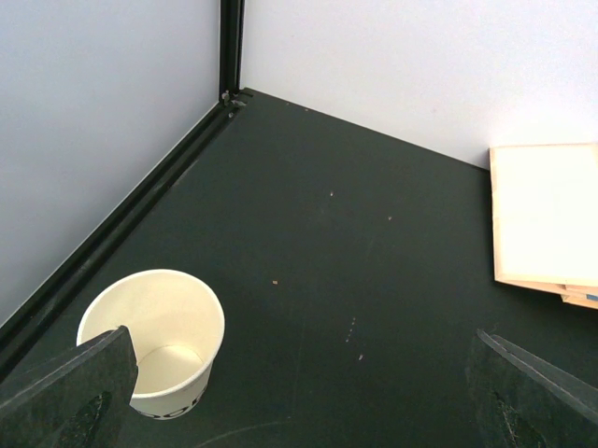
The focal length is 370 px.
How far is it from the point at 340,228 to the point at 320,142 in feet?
0.588

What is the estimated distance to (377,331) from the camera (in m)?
0.381

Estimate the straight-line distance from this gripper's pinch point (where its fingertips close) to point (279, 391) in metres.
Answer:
0.257

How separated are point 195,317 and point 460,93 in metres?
0.515

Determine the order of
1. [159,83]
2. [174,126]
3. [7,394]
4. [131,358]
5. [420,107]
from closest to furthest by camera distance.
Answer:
[7,394]
[131,358]
[159,83]
[174,126]
[420,107]

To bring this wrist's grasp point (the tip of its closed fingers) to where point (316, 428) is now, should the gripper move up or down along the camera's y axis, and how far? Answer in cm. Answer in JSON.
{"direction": "down", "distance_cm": 13.9}

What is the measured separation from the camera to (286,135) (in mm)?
578

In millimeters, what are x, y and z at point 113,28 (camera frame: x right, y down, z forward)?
(-192, -205, 373)

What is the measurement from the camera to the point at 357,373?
34.8 cm

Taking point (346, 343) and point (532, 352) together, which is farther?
point (532, 352)

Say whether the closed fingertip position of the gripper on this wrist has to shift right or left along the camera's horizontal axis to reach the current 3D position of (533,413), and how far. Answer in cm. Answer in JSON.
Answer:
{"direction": "right", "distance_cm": 4.4}

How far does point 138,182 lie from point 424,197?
0.408 m

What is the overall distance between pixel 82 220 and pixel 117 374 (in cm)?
39.4

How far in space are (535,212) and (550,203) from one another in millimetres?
28

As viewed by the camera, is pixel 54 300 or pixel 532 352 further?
pixel 532 352

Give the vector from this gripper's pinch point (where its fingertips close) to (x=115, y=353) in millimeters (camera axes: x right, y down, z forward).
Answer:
(-44, -3, -10)

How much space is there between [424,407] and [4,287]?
1.352 ft

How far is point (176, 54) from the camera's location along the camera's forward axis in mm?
494

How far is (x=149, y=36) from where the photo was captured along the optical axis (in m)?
0.431

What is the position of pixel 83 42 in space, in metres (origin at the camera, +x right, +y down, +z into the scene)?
(-0.205, -0.175, 0.343)

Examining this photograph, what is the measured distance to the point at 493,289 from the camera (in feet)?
1.461

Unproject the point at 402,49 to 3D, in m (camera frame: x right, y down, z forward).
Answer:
(0.154, -0.268, 0.546)

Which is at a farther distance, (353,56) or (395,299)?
(353,56)

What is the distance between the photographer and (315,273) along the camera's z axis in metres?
0.416

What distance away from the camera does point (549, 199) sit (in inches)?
19.85

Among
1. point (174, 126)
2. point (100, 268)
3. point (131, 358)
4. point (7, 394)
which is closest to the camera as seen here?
point (7, 394)

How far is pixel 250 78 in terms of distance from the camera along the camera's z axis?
0.658 meters
